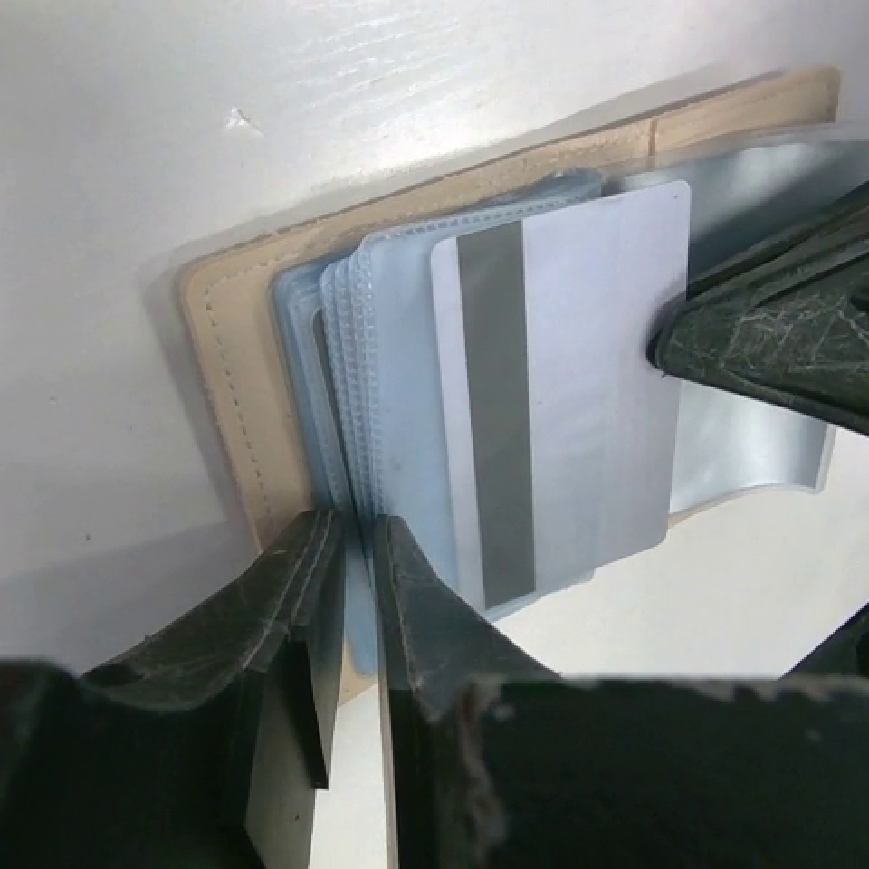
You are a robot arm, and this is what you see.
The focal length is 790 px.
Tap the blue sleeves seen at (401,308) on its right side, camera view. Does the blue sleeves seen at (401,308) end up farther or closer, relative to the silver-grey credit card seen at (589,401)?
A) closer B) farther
B

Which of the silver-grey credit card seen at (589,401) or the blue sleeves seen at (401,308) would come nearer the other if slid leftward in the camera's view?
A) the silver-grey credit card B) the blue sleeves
A

